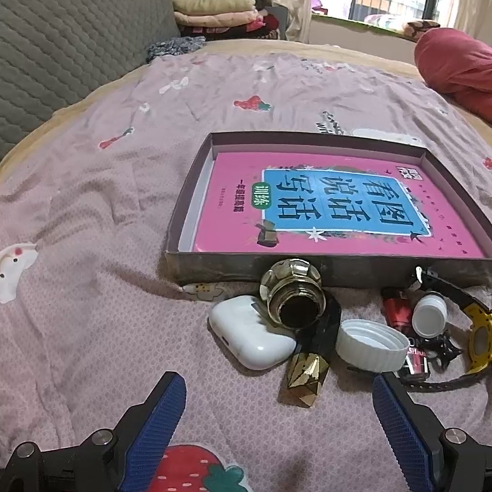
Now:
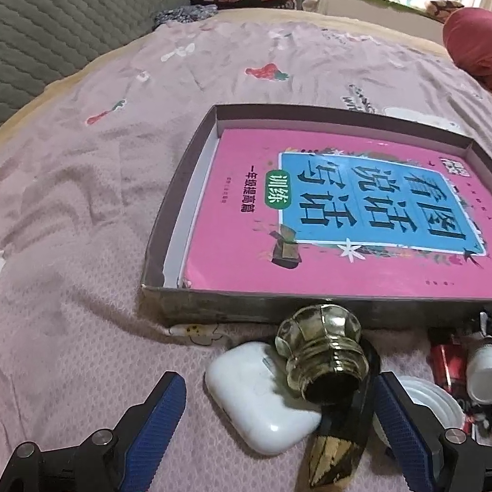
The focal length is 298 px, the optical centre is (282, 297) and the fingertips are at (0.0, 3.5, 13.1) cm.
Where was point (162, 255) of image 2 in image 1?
[177, 237]
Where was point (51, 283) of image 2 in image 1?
[86, 263]
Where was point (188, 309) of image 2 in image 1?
[197, 271]
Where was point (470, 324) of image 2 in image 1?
[411, 280]
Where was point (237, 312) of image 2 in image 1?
[233, 271]
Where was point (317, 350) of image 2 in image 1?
[286, 282]
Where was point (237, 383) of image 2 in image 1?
[232, 318]
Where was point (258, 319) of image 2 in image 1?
[248, 277]
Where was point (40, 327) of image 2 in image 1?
[74, 296]
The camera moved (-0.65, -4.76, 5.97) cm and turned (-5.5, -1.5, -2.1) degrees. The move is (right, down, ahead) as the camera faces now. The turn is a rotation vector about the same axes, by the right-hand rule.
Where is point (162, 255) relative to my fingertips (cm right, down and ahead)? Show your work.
Match in image 1: (177, 237)
Lens distortion: small
Corrected for the turn = (177, 237) rotated by (5.5, 1.5, 2.1) degrees = (186, 203)
Disparity in y = 203 - 255 = -52 px
Pixels from centre = 203 - 297 = -94 px
Depth = (focal length * move down - pixels from centre * move ahead) / disparity = (298 * (-4.76) - (-94) * 5.97) / (-52) = (-1418.48 - (-561.18)) / (-52) = -857.3 / (-52) = 16.5 cm
Right of the camera ~ -7.1 cm
Down from the camera ~ -2.5 cm
From the fingertips = (right, down, depth) - fingertips = (-7.1, -2.5, 16.5) - (0.0, 3.5, 13.1) = (-7.1, -6.0, 3.4) cm
If I closed now, would that point be between the fingertips? no
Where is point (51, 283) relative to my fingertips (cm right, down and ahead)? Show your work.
Match in image 1: (86, 263)
Lens distortion: too large to triangulate
Depth ~ 15.2 cm
Right of the camera ~ -15.1 cm
Down from the camera ~ -0.9 cm
From the fingertips = (right, down, depth) - fingertips = (-15.1, -0.9, 15.2) - (0.0, 3.5, 13.1) = (-15.1, -4.4, 2.1) cm
If I closed now, would that point be between the fingertips? no
